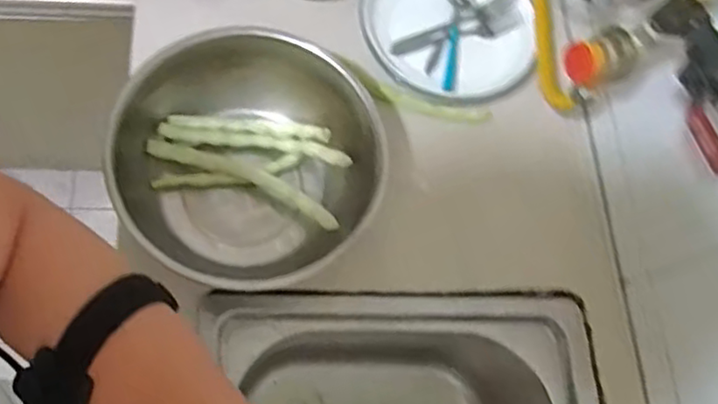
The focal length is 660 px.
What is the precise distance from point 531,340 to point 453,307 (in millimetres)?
87

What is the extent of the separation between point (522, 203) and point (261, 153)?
31.3 cm

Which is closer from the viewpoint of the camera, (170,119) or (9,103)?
(170,119)

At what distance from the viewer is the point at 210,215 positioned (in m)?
0.721

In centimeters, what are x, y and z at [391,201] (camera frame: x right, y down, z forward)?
(3.4, -0.2, 80.5)

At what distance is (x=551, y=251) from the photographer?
2.728 ft

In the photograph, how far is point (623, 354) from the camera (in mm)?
803

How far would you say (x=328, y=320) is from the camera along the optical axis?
708 millimetres

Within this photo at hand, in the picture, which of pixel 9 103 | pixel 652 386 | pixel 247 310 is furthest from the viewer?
pixel 9 103

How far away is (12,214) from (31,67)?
79.6cm

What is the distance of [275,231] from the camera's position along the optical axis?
72.6 centimetres

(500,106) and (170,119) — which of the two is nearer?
(170,119)

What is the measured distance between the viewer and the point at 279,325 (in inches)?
27.42

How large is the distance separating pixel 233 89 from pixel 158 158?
0.116 metres

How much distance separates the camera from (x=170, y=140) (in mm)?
702

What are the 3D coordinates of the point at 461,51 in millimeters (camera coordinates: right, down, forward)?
(118, -182, 818)

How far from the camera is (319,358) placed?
83.5cm

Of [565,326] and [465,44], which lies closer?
[565,326]

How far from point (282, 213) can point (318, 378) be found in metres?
0.235

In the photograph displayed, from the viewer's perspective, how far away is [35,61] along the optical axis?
1003 mm

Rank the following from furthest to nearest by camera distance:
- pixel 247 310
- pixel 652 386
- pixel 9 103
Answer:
pixel 9 103, pixel 652 386, pixel 247 310

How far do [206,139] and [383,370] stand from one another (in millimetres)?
363

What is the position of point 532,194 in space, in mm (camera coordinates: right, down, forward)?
(195, -11, 819)
